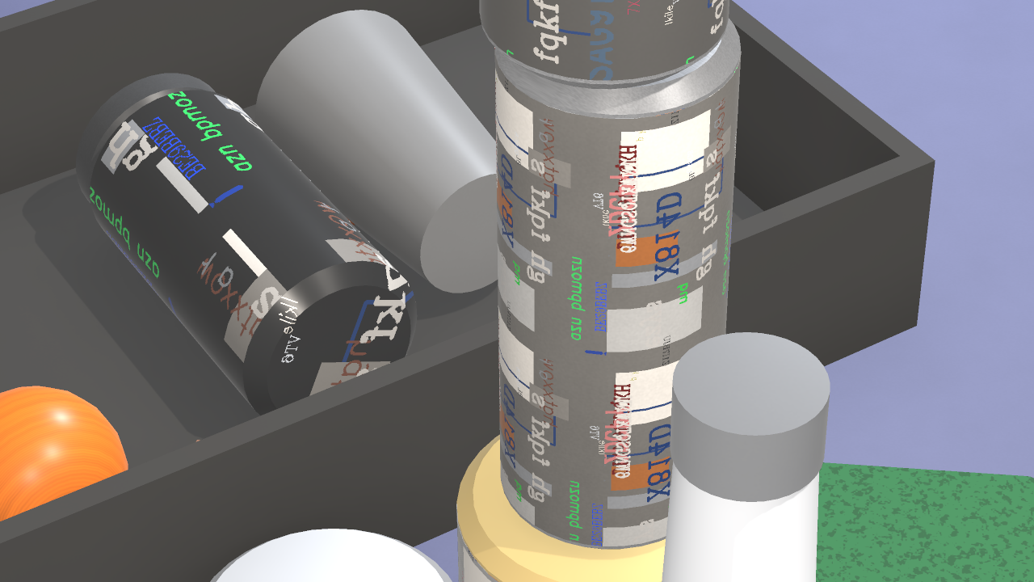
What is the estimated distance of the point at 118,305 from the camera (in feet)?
3.33

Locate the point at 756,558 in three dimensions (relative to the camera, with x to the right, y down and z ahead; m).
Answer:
(0.046, 0.052, 0.533)

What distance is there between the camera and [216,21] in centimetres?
107.8

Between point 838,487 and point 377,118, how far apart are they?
0.739 feet

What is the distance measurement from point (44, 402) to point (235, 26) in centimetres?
25.0

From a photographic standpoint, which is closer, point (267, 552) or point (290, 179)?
point (267, 552)

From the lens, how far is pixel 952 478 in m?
0.89

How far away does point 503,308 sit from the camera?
2.062ft

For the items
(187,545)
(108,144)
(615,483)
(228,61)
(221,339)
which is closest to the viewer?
(615,483)

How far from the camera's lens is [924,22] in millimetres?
1162

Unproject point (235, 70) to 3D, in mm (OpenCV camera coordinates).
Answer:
(-112, -88, 1097)

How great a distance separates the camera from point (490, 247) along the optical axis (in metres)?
0.99

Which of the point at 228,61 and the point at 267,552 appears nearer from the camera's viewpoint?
the point at 267,552

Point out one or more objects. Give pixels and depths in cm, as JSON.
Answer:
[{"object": "jar", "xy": [241, 242], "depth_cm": 93.8}]

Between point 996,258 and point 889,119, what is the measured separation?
9.5 cm

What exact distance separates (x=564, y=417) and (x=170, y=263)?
1.172 ft

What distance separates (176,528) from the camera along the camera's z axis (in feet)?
2.79

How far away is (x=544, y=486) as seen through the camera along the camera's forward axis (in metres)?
0.65
